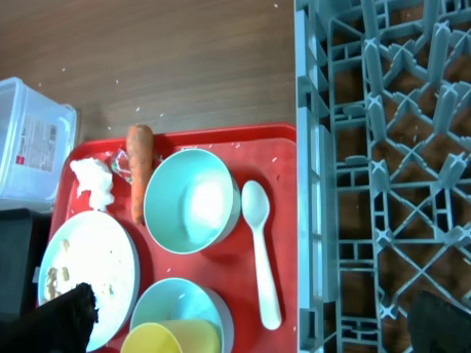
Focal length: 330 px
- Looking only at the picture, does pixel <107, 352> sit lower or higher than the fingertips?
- Lower.
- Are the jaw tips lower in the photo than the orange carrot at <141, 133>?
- Yes.
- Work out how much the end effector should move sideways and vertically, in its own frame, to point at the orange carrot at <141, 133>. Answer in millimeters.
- Left 143 millimeters, then down 48 millimeters.
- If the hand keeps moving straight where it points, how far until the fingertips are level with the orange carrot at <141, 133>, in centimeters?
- 34.2 centimeters.
